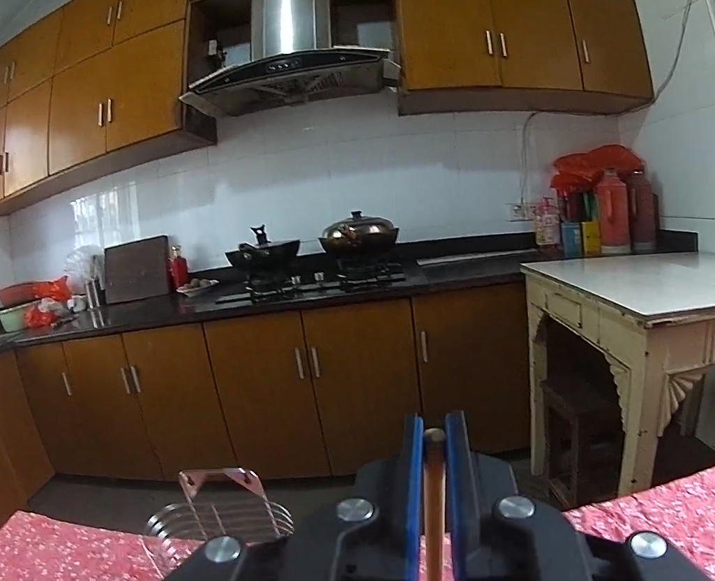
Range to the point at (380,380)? The camera is 1.47 metres from the point at (380,380).
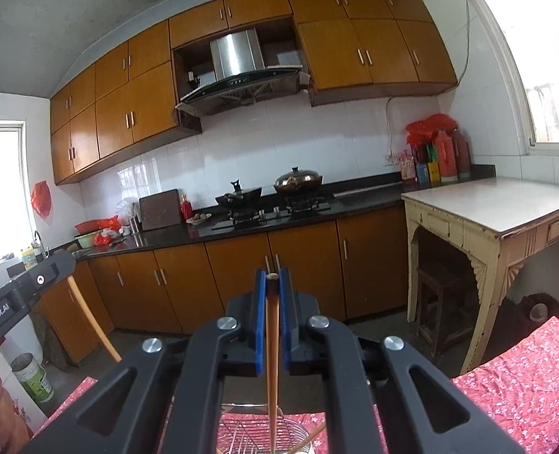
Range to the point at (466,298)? The camera is 1.13 metres from the point at (466,298).
